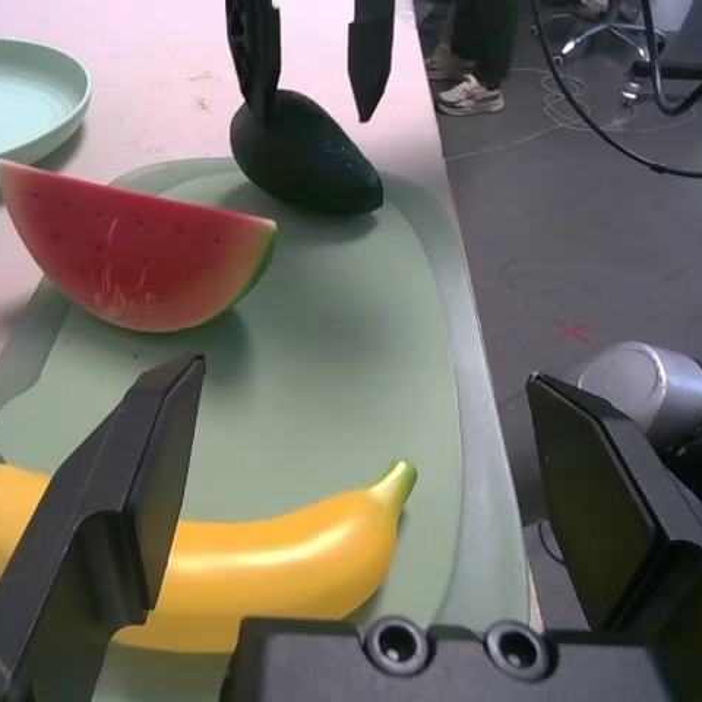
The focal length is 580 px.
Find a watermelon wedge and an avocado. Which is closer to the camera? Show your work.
Watermelon wedge: pixel (154, 263), depth ≈ 23.6 cm
Avocado: pixel (297, 157), depth ≈ 31.6 cm
Comparison: 23.6 < 31.6
Answer: watermelon wedge
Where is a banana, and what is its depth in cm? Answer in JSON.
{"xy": [310, 562], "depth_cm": 16.8}
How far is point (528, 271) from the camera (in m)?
1.523
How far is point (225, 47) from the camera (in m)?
0.496
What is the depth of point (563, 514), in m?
0.107
